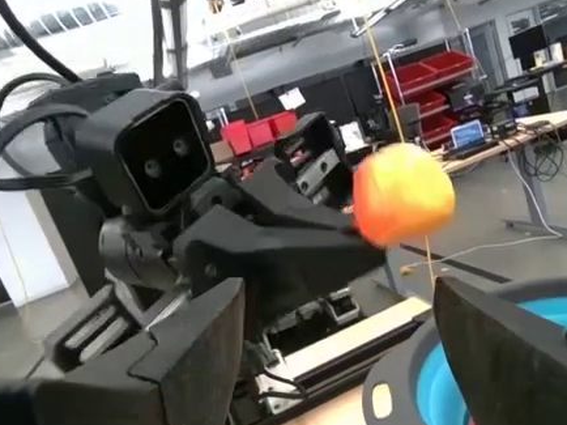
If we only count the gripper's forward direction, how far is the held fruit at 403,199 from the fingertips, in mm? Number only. 21
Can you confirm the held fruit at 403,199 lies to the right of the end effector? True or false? true
